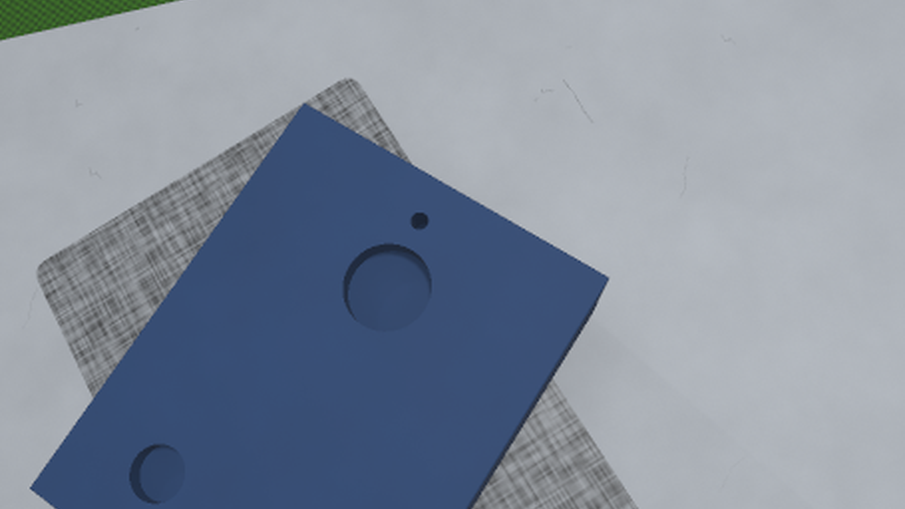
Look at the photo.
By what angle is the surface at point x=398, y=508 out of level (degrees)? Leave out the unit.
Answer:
0
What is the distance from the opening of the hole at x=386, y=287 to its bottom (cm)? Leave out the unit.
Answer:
1.0
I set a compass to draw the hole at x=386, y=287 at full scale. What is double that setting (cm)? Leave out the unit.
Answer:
3.7
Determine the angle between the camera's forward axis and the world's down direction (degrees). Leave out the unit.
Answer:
17
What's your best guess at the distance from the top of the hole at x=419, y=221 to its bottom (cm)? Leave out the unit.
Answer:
1.5
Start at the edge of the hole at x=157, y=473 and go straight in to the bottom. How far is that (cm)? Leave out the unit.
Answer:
0.8
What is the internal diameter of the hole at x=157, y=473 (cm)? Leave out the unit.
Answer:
2.3
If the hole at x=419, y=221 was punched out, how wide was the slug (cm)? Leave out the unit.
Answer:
0.8
